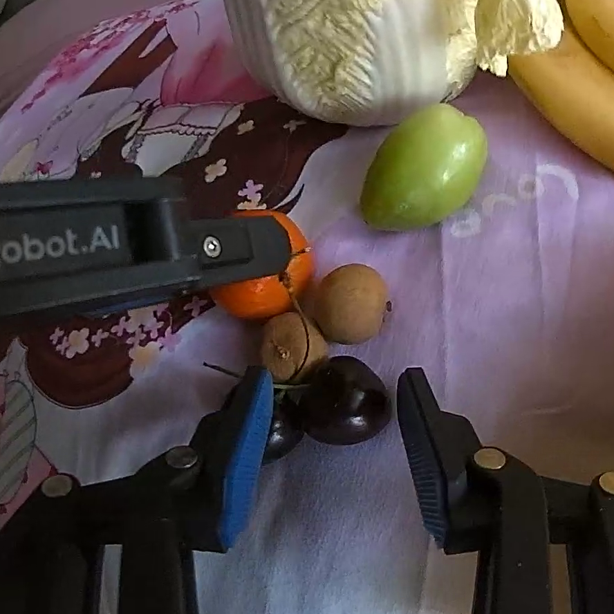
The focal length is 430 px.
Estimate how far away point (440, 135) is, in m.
0.137
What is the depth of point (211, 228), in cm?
10.6
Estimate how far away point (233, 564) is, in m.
0.116
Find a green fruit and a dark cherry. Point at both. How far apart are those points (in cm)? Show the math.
Green fruit: at (427, 166), depth ≈ 13.7 cm
Dark cherry: at (343, 404), depth ≈ 11.9 cm
Offset in the image plane ≈ 7.9 cm
Depth offset = 13.7 − 11.9 = 1.8 cm
Distance = √(offset in the image plane² + depth offset²) = √(7.9² + 1.8²) = 8.1 cm
